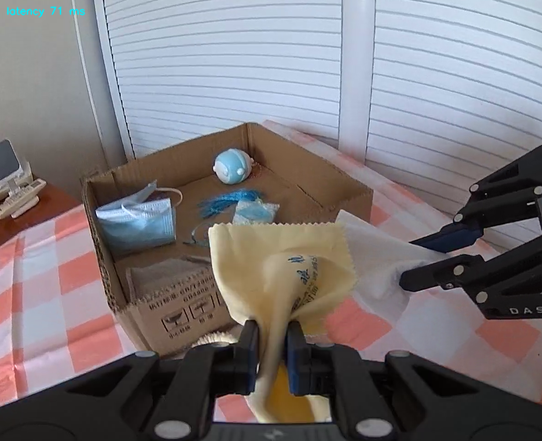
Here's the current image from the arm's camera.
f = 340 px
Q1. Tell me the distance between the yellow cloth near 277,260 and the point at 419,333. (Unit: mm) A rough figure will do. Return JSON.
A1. {"answer_mm": 182}

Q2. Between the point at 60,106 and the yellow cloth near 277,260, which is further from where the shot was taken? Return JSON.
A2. {"answer": "point at 60,106"}

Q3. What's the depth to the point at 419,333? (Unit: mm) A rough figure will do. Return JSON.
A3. {"answer_mm": 273}

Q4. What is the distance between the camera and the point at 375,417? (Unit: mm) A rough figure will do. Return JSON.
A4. {"answer_mm": 58}

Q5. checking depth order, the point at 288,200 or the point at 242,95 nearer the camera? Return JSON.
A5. {"answer": "point at 288,200"}

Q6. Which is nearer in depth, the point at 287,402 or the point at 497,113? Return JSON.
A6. {"answer": "point at 287,402"}

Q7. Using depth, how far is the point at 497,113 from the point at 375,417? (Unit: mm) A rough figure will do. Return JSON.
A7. {"answer_mm": 484}

